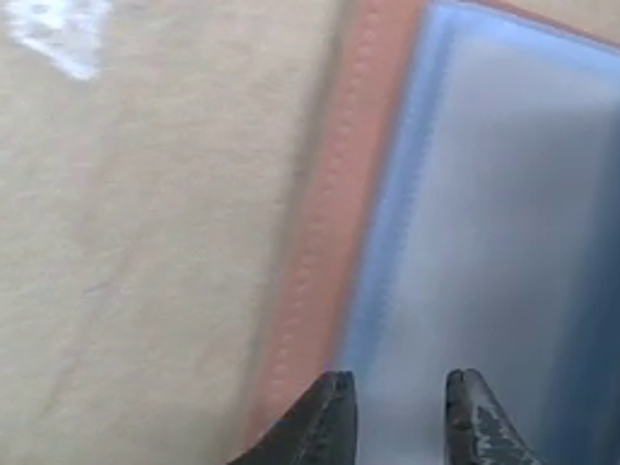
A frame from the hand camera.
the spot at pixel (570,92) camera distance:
7 inches
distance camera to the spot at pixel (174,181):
7 inches
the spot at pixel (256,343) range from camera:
7 inches
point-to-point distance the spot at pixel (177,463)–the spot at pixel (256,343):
1 inch
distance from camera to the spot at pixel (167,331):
7 inches
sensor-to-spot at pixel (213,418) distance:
7 inches
